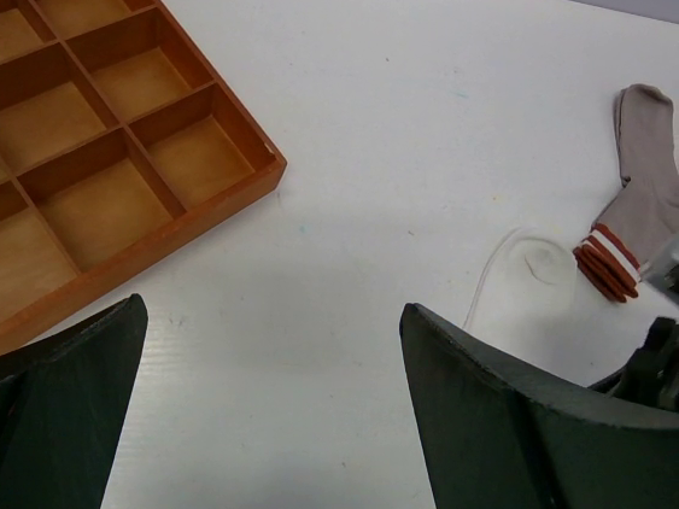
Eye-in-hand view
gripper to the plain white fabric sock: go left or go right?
Right
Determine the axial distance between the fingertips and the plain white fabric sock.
17.9 centimetres
